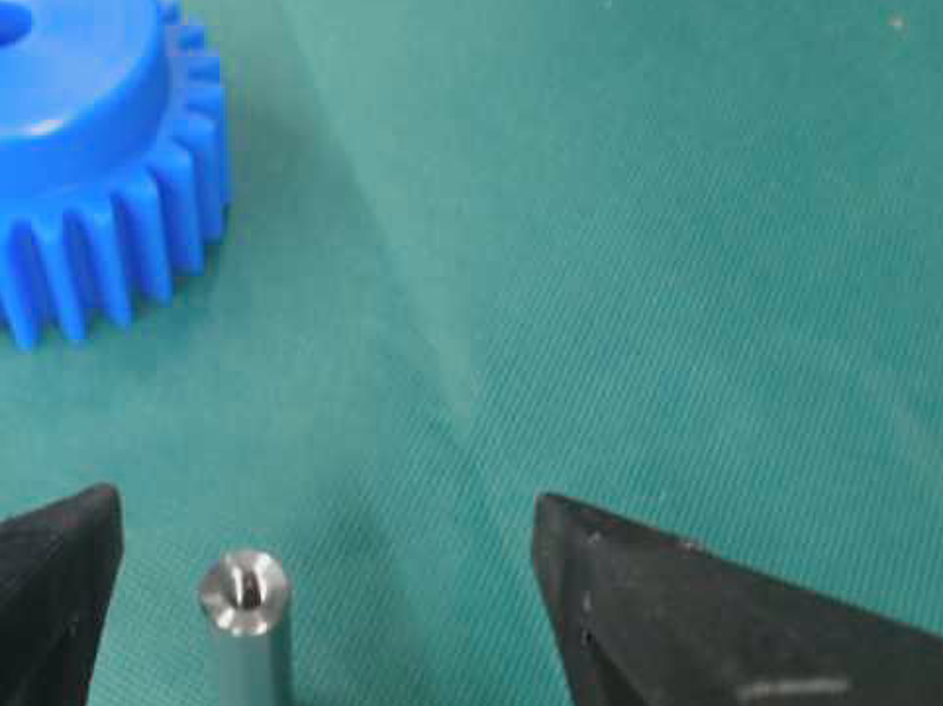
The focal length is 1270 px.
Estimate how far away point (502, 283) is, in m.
0.255
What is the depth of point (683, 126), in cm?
28.0
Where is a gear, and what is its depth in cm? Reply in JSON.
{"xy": [14, 161], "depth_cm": 21.7}
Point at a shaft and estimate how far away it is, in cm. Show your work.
Position in the image: (249, 652)
Edge pixels: (209, 657), (290, 656)
Span in pixels = √((290 − 209)² + (657 − 656)²) = 81 px
Real span ≈ 1.1 cm
Distance = focal length × real span / span in pixels = 1270 × 1.1 / 81 = 17.2 cm
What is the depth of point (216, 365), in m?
0.243
